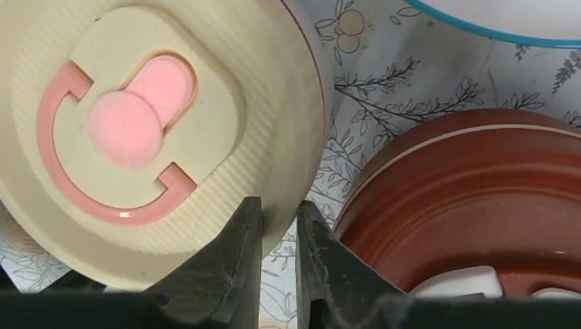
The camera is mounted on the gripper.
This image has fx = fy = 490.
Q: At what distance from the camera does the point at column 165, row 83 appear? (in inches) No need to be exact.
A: The point at column 165, row 83 sits about 5 in away.
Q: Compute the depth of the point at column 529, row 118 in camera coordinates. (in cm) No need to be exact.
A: 16 cm from the camera.
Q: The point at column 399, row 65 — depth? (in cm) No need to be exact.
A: Close to 19 cm.
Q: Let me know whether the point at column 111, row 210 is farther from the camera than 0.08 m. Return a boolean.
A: true
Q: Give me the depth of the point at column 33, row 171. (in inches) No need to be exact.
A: Approximately 6 in.
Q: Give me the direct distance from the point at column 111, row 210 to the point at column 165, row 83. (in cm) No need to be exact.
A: My estimate is 5 cm.
